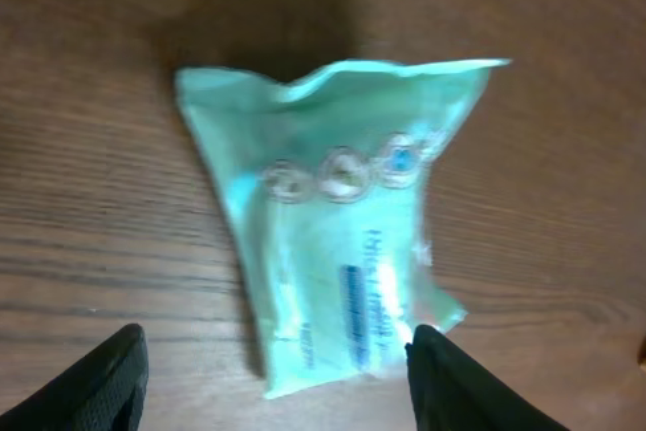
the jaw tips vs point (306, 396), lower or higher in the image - higher
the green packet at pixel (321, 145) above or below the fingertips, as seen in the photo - above
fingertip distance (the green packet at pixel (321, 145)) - 5.5cm
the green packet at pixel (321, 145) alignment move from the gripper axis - 1.4cm right; 3.3cm up
